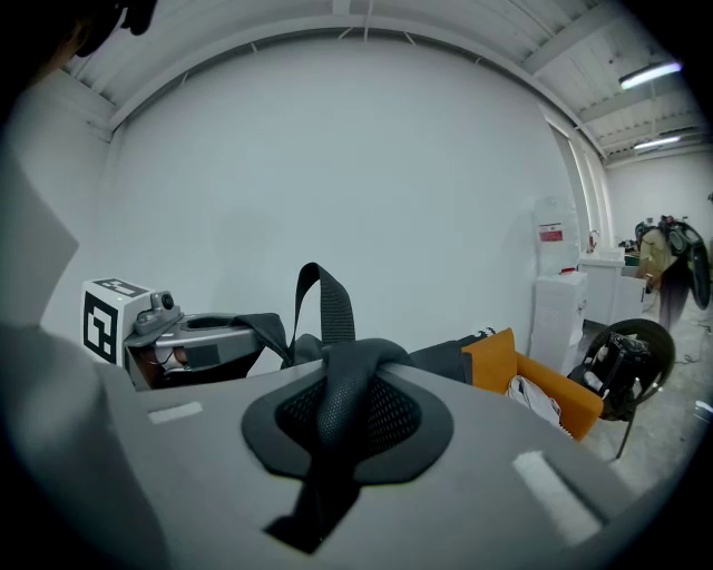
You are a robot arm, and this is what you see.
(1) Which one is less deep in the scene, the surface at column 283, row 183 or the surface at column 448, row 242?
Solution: The surface at column 283, row 183.
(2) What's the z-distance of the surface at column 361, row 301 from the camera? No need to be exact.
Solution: 707 millimetres.
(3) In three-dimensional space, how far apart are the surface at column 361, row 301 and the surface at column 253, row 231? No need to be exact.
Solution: 548 millimetres.
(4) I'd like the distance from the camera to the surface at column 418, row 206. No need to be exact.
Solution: 693 millimetres.
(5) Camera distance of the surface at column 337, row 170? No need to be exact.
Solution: 641 millimetres.
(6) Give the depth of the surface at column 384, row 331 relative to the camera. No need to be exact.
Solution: 734 millimetres.
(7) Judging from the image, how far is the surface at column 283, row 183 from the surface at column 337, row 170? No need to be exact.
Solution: 233 millimetres.
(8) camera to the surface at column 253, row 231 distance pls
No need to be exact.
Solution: 630 millimetres.
